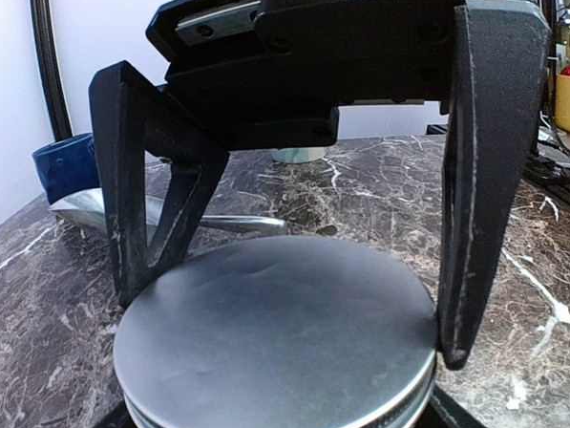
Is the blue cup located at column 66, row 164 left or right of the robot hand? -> left
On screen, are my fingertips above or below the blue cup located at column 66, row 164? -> below
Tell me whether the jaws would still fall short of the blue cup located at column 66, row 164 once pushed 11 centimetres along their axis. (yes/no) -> yes
